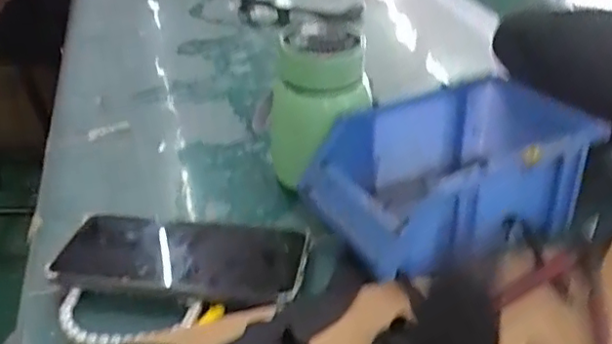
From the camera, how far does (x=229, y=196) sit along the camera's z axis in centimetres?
52.2

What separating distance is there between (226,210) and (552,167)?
243 millimetres

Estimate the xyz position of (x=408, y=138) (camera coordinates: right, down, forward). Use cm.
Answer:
(8.1, -2.6, 50.6)

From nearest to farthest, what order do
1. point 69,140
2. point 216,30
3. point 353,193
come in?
point 353,193 → point 69,140 → point 216,30

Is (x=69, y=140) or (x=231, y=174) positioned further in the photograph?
(x=69, y=140)

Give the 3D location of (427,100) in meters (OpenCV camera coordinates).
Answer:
(0.094, -0.056, 0.498)

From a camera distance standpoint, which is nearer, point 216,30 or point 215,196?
point 215,196

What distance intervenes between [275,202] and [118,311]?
0.510ft

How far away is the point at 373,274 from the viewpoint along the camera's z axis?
1.289ft

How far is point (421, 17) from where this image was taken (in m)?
1.26

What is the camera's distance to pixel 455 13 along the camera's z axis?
1.31 meters

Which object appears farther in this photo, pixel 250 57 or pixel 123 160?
pixel 250 57

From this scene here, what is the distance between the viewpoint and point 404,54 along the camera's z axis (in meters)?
1.03

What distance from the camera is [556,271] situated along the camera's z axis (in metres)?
0.39

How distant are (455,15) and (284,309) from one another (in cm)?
105.9

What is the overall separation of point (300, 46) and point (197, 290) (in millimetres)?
191

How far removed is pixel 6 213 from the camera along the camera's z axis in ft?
5.53

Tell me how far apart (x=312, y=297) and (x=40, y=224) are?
0.748 feet

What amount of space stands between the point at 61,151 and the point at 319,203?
0.29 metres

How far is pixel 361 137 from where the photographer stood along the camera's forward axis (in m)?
0.47

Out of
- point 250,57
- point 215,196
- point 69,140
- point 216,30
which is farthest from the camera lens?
point 216,30

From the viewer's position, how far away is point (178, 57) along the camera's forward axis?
0.83 m

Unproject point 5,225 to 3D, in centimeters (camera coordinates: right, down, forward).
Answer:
(-81.5, 14.6, 171.6)
